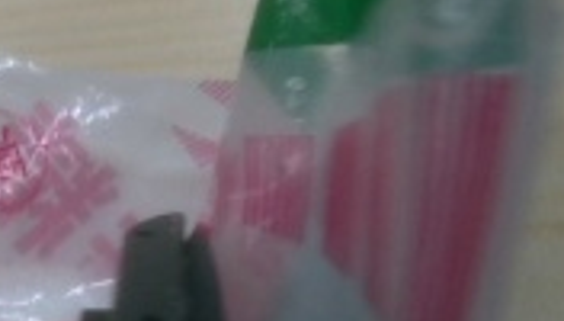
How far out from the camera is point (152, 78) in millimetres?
166

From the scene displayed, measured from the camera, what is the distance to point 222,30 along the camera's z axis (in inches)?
6.87

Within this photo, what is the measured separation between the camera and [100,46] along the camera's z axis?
0.588 ft

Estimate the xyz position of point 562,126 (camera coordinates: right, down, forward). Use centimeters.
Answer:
(5.1, -0.6, 14.0)

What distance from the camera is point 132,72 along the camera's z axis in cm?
17.1

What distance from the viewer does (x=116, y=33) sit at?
0.182m

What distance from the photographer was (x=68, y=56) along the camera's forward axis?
180mm

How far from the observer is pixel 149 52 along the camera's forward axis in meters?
0.174

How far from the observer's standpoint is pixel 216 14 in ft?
0.588

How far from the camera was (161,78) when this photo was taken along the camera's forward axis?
16.6 centimetres
